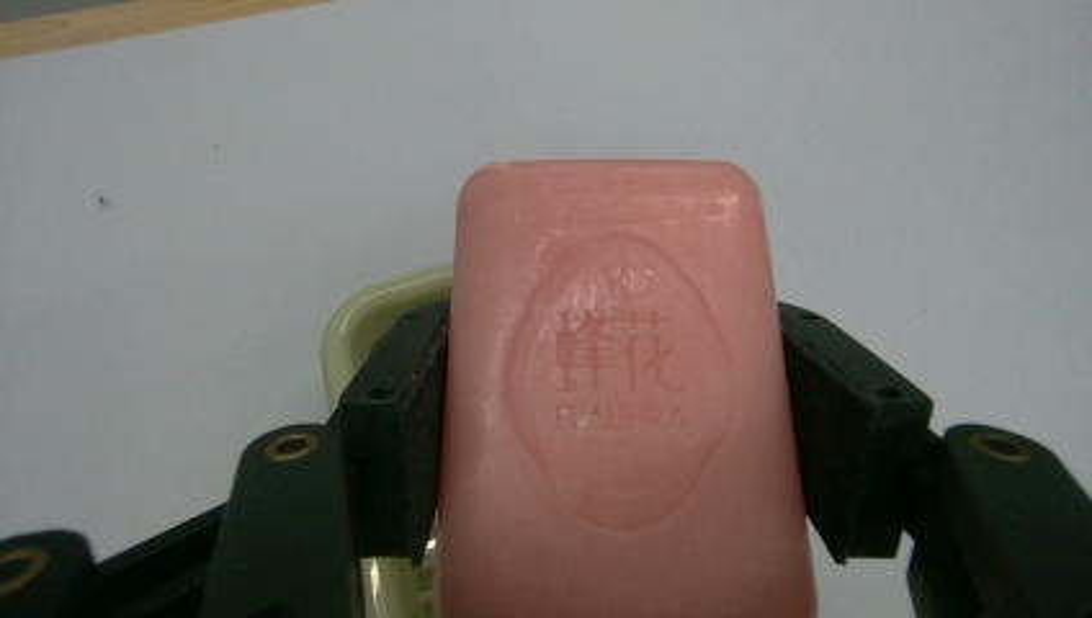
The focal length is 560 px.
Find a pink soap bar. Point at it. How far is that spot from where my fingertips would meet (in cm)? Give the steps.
Where the fingertips would meet: at (593, 346), depth ≈ 11.4 cm
Pink soap bar: at (624, 505), depth ≈ 7.3 cm
Forward = object depth − fingertip depth = 7.3 − 11.4 = -4.1 cm
Right of the fingertips ≈ 0.1 cm
Down from the fingertips ≈ 1.8 cm
Total distance = √(forward² + right² + down²) = √((-4.1)² + 0.1² + 1.8²) = 4.5 cm
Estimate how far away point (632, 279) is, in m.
0.08
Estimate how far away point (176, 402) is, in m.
0.18
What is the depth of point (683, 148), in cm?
24.1
